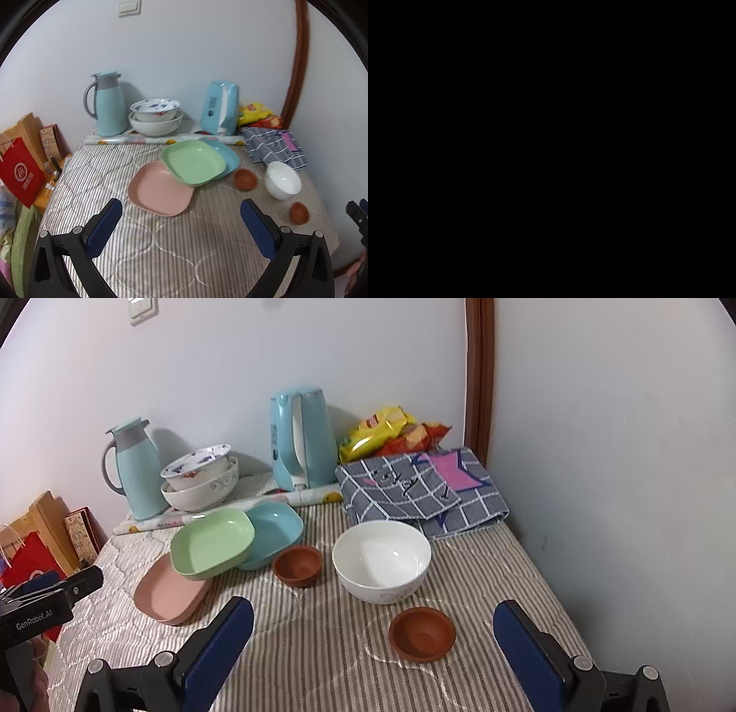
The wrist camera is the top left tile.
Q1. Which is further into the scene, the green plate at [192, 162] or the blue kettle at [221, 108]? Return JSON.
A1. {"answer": "blue kettle"}

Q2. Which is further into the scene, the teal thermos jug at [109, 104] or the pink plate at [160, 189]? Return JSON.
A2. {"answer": "teal thermos jug"}

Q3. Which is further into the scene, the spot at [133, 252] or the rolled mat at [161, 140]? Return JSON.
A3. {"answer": "rolled mat at [161, 140]"}

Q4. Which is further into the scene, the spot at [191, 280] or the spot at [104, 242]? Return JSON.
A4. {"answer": "spot at [191, 280]"}

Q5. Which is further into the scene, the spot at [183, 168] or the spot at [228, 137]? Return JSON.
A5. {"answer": "spot at [228, 137]"}

